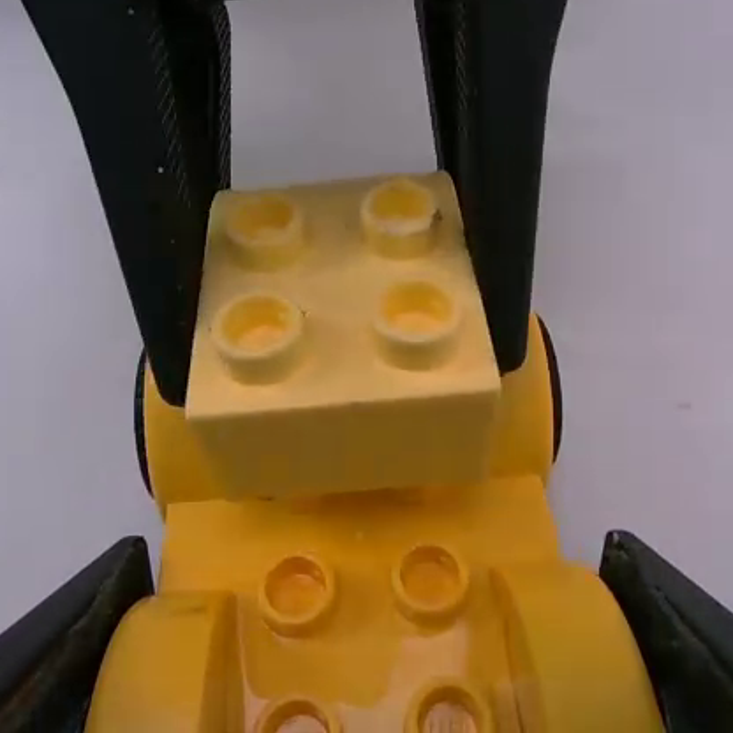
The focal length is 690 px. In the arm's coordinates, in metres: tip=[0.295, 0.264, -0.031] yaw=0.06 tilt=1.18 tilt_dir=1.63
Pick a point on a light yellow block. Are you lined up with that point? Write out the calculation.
Light yellow block: pixel (344, 374)
Going straight down, the gripper lands at: (380, 575)
Error right in the image ≈ -0.004 m
Error up in the image ≈ 0.009 m
Image right, in the arm's axes = (cos(yaw), sin(yaw)) = (cos(0.06), sin(0.06)) = (0.998, 0.060)
Image up, in the arm's axes = (-sin(yaw), cos(yaw)) = (-0.060, 0.998)
Move = error right × image right + error up × image up = -0.004 × (0.998, 0.060) + 0.009 × (-0.060, 0.998) = (-0.005, 0.009) m
Goal = tip + move = (0.295, 0.264) + (-0.005, 0.009) = (0.290, 0.273) m
Distance to move = √((-0.005)² + 0.009²) = 0.010 m
Lined up (within 0.02 m)? 0.010 < 0.02, so yes
